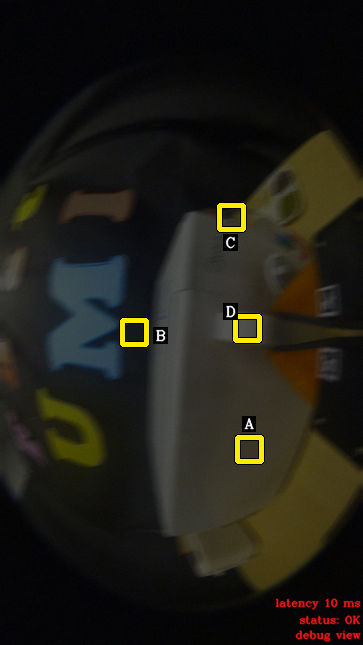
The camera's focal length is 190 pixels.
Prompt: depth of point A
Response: 13.8 cm from the camera.

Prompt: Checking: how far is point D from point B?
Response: 42.4 cm or so.

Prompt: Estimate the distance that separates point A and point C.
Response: roughly 23.5 cm

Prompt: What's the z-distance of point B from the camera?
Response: Estimated at 49.1 cm.

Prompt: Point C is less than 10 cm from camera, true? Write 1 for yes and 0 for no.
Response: 0

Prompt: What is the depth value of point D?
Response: 11.5 cm.

